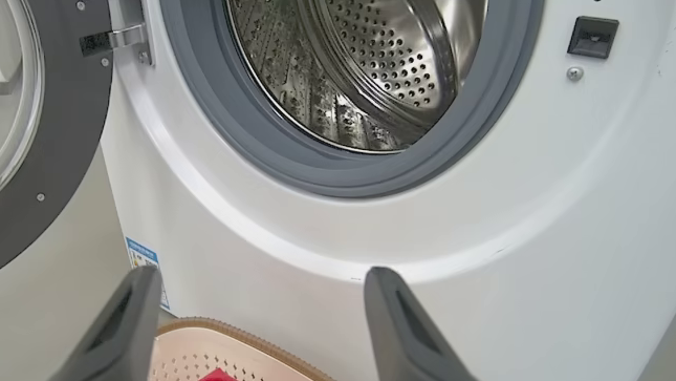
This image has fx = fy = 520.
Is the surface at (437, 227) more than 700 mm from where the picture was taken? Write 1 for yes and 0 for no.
0
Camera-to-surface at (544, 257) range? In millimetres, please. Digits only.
374
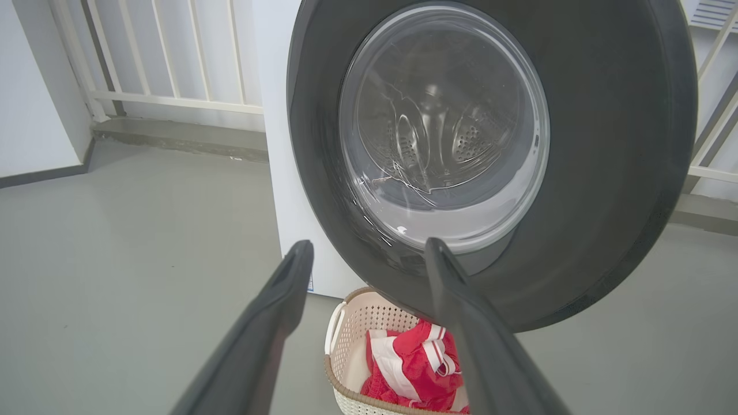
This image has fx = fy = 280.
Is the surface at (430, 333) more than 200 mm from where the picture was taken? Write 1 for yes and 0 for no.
1
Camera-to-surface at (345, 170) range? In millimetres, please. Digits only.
497
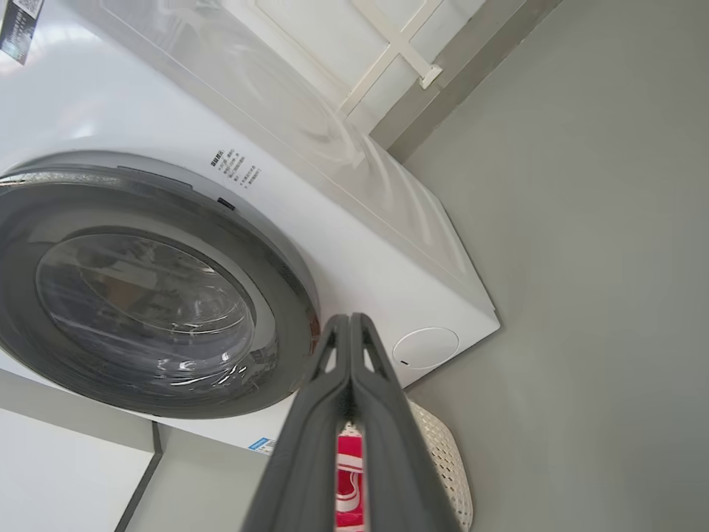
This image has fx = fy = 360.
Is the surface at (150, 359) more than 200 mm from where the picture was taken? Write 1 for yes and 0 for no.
1
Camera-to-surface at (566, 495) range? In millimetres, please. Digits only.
407
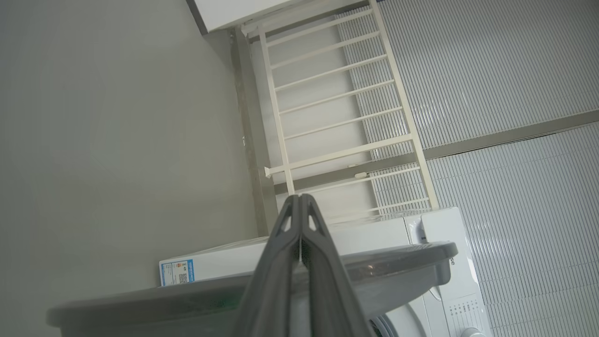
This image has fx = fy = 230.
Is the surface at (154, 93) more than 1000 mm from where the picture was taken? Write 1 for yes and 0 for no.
0
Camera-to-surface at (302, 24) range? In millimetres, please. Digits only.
1582
